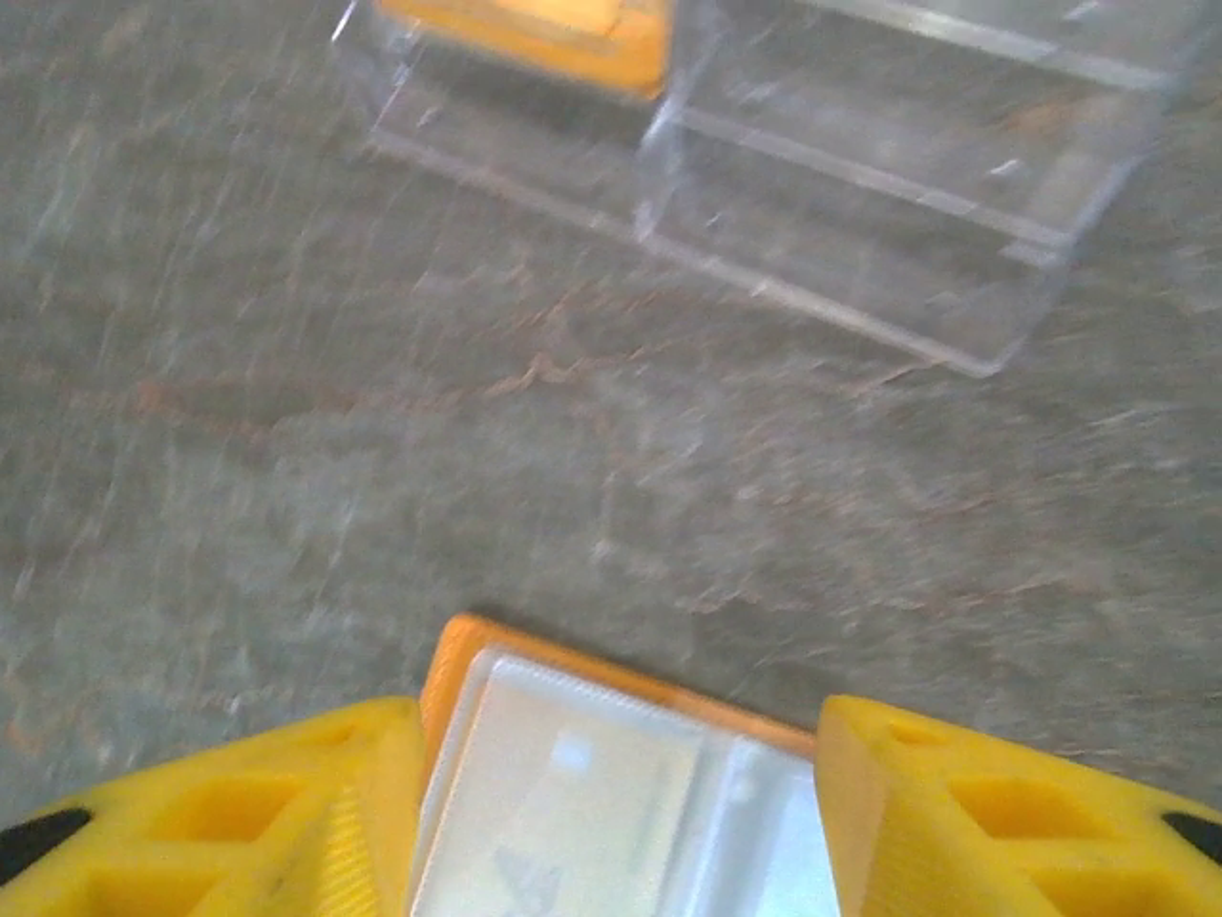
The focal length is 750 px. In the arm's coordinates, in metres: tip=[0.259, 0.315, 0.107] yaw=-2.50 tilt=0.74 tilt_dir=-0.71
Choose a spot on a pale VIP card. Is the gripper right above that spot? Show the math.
Pale VIP card: pixel (562, 812)
Where the gripper would land: (695, 695)
Gap right in the image ≈ -0.031 m
Gap up in the image ≈ -0.026 m
Image right, in the arm's axes = (cos(yaw), sin(yaw)) = (cos(-2.50), sin(-2.50)) = (-0.801, -0.598)
Image up, in the arm's axes = (-sin(yaw), cos(yaw)) = (0.598, -0.801)
Move = gap right × image right + gap up × image up = -0.031 × (-0.801, -0.598) + (-0.026) × (0.598, -0.801) = (0.009, 0.039) m
New position = tip + move = (0.259, 0.315) + (0.009, 0.039) = (0.268, 0.354) m
Distance to move = √(0.009² + 0.039²) = 0.040 m
Lined up (within 0.02 m)? 0.040 ≥ 0.02, so no
